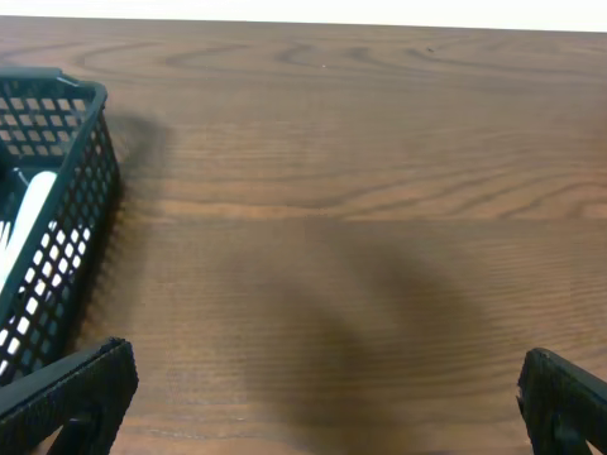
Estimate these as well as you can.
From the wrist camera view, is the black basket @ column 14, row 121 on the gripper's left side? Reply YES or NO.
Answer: YES
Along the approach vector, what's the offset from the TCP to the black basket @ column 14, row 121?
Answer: Close to 0.267 meters.
